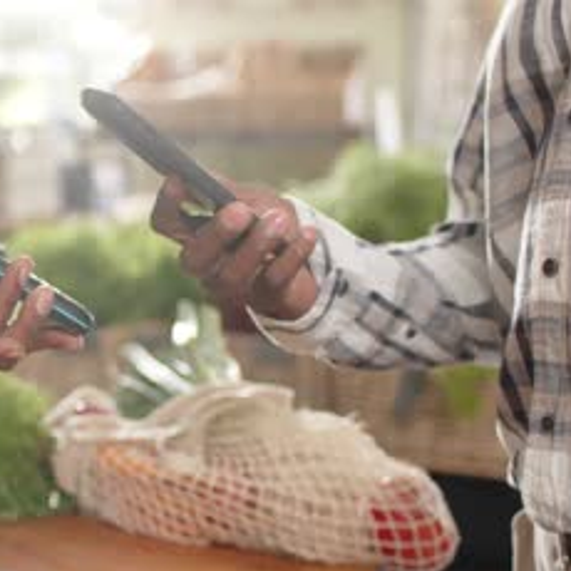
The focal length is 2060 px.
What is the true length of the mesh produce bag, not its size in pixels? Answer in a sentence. The overall length of the mesh produce bag works out to 0.37 m.
